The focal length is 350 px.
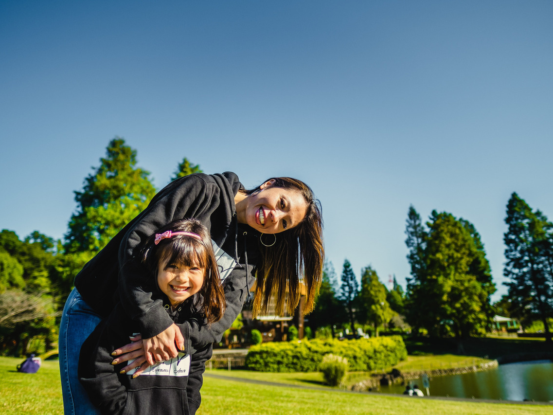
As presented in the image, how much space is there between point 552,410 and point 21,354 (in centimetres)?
2783

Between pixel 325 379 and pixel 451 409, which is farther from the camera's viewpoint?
pixel 325 379

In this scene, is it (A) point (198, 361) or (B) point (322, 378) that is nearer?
(A) point (198, 361)

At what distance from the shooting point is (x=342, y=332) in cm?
4457

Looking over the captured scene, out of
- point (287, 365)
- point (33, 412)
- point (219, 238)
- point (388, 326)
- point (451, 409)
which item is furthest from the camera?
point (388, 326)

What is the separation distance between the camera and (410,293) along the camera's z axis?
38.3 metres

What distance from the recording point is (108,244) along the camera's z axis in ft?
5.62

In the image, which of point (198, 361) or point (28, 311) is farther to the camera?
point (28, 311)

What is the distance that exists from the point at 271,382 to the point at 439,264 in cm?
2283

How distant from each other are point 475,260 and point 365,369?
2239cm

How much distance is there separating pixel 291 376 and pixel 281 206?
16339 mm

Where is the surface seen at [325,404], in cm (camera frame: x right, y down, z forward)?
(112, 449, 794)

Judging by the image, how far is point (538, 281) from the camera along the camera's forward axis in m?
33.1

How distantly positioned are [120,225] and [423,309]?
2665 centimetres

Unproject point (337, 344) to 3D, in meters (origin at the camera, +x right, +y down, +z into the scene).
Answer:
(3.39, 7.64, 19.33)

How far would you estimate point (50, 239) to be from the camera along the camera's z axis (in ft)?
129

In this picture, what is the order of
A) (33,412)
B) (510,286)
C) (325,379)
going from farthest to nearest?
(510,286), (325,379), (33,412)

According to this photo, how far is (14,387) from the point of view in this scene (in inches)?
226

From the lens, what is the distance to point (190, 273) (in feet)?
5.37

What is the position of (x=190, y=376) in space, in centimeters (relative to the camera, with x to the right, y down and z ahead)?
(-42, 83, 173)

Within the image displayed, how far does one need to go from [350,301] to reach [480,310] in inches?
673

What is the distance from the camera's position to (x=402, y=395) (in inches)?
467

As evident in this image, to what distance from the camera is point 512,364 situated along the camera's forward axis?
24.7 metres
